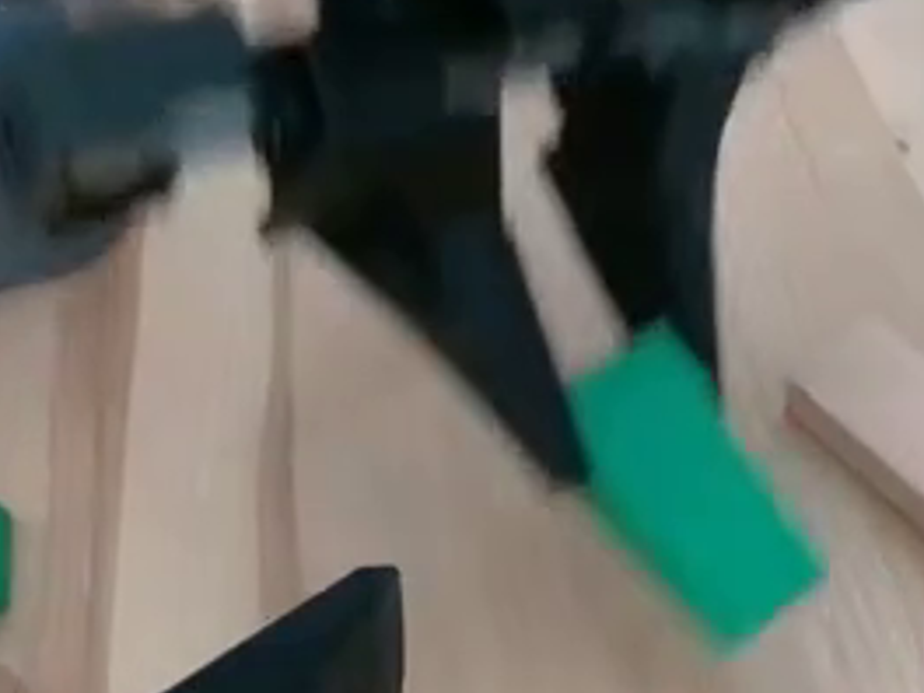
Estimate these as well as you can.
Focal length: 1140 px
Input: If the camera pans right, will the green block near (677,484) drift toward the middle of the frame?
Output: Yes
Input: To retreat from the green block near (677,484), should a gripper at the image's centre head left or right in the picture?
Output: Left
